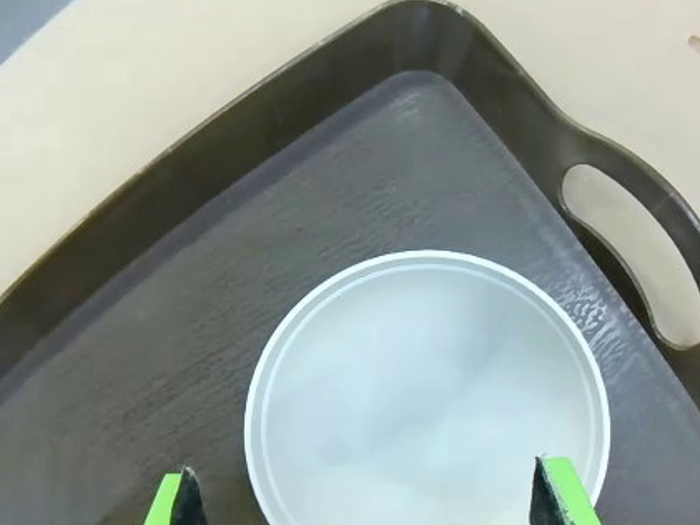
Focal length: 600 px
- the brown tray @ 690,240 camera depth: 194 mm
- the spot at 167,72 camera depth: 287 mm
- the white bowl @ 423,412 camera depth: 221 mm
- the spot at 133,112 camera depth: 285 mm
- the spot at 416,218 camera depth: 247 mm
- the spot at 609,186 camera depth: 237 mm
